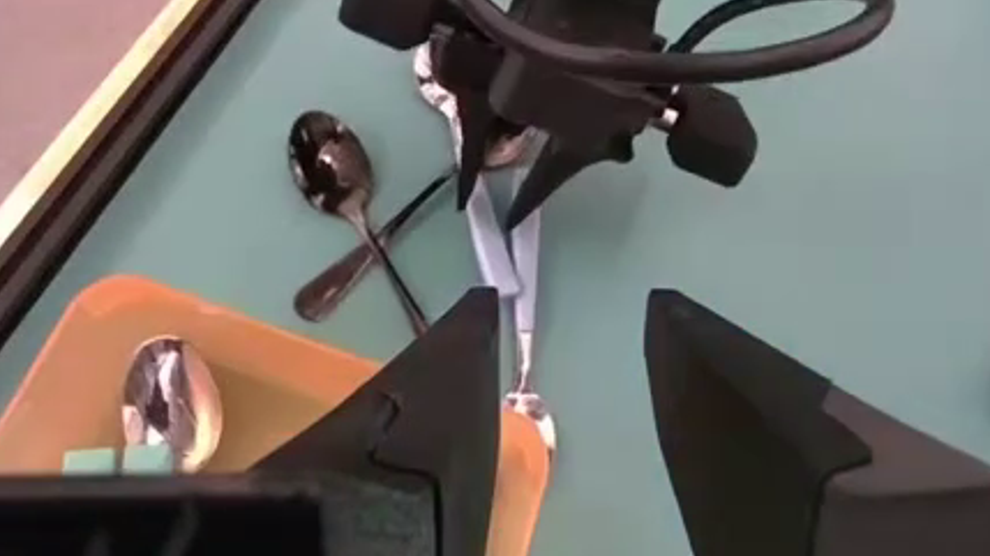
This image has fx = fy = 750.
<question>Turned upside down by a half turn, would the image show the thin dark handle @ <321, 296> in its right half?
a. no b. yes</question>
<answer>b.</answer>
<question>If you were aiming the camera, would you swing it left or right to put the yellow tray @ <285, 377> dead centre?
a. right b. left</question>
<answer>b.</answer>
